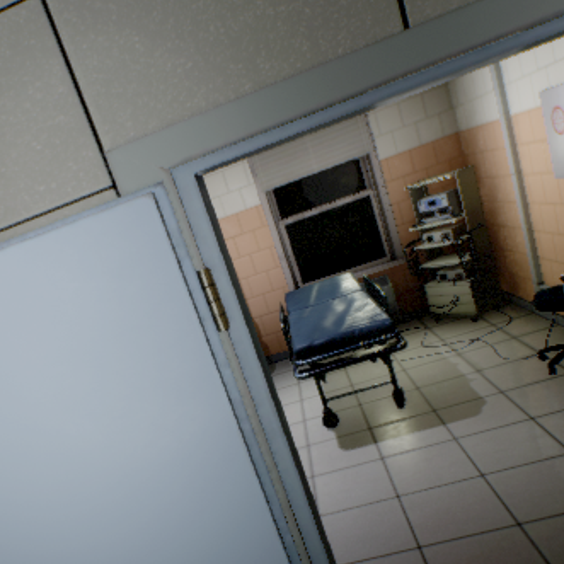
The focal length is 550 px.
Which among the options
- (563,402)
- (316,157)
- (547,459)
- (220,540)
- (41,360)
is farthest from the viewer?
(316,157)

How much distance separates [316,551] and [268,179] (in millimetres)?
5081

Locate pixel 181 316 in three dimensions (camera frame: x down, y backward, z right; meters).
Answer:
(0.10, -1.44, -0.28)

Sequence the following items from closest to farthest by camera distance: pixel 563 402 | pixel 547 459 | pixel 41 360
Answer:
pixel 41 360 → pixel 547 459 → pixel 563 402

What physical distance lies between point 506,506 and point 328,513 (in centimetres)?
101

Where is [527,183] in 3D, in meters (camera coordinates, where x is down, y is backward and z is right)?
(-0.79, -5.12, 2.05)

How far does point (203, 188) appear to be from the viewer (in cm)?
161

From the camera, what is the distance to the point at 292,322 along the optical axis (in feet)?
16.0

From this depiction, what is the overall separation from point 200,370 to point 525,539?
2.10 meters

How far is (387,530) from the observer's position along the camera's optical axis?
2.98 metres

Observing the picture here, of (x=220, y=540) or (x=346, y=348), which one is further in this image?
(x=346, y=348)

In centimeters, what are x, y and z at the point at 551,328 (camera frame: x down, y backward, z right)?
(46, -519, 237)

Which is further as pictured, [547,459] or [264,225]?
[264,225]

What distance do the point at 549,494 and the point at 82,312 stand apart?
2.68 metres

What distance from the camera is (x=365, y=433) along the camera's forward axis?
4.20 metres

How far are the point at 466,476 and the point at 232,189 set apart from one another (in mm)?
4183

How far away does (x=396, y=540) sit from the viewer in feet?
9.43

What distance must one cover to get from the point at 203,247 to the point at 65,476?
2.53 ft

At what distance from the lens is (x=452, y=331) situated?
589cm

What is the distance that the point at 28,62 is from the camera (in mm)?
1440

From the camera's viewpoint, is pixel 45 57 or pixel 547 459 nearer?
pixel 45 57

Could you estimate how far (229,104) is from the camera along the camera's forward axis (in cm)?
145

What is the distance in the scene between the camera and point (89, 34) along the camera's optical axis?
144 centimetres
